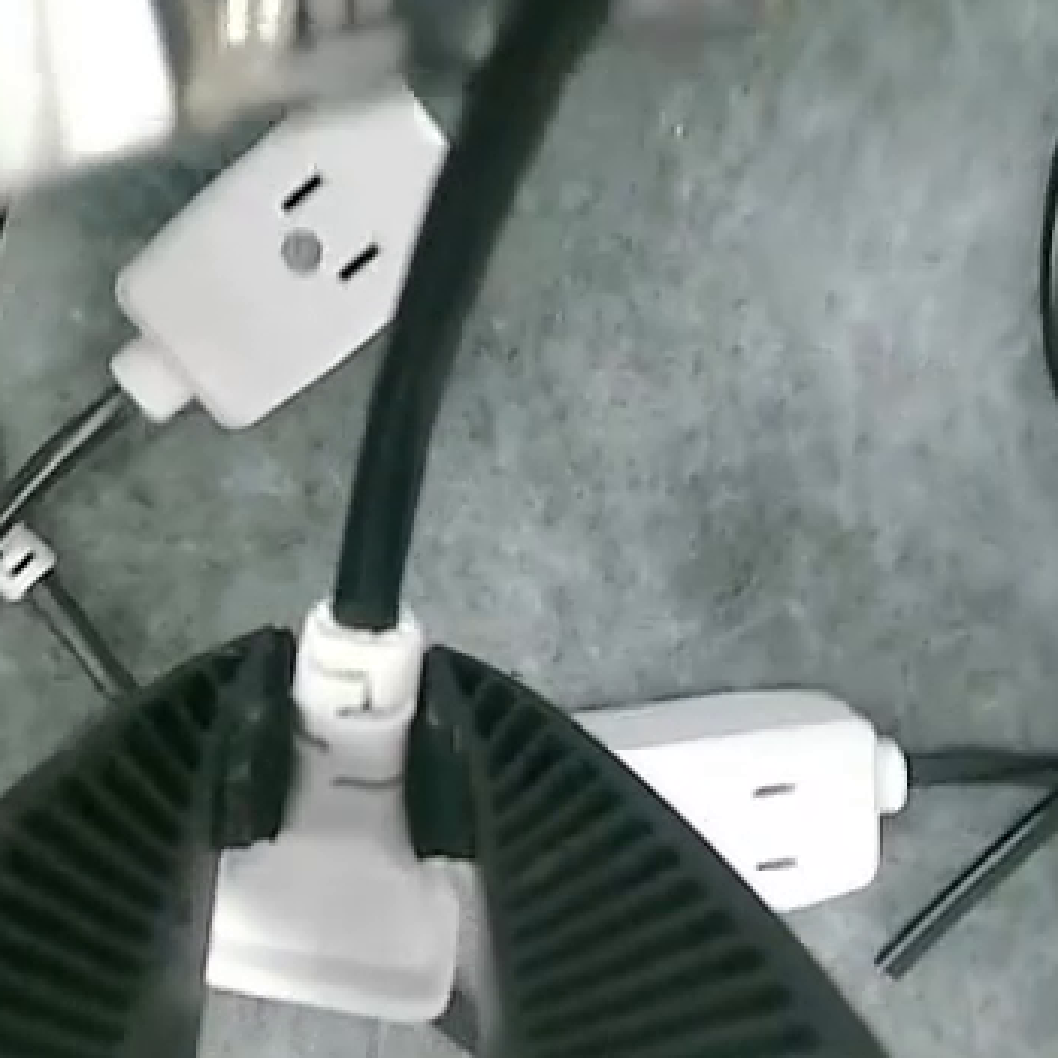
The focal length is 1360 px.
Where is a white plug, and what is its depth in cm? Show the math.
Pixel: (270, 279)
Edge pixels: (134, 395), (439, 133)
Size in pixels = sqrt((439 - 134)**2 + (395 - 133)**2) = 402 px
Actual size ~ 5.8 cm
Distance = focal length * actual size / size in pixels = 1360 * 5.8 / 402 = 19.6 cm
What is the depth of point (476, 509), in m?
0.216
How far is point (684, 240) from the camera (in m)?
0.210
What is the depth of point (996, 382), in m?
0.216
